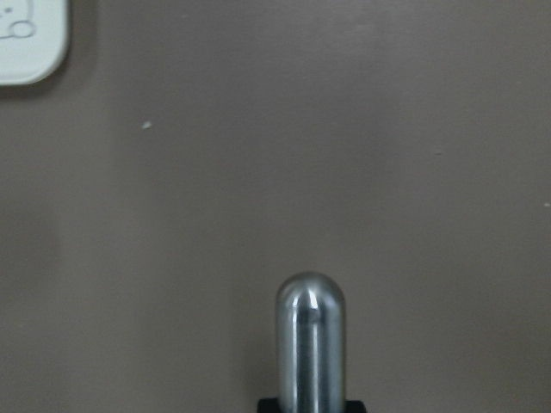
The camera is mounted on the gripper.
Query: Need depth of the point at (355, 221) from the camera. Give it in cm. Roughly is fine.
Result: It's 28 centimeters away.
Query: camera distance: the point at (197, 218) less than the point at (329, 397)? Yes or no?
Result: no
Query: Let me know the depth of the point at (95, 370). Give it in cm. Roughly is fine.
Result: Roughly 29 centimeters from the viewpoint.
Query: If I'm looking through this camera, how far away is the point at (515, 270) (cm)? Roughly is fine.
Result: 27 centimeters or so.
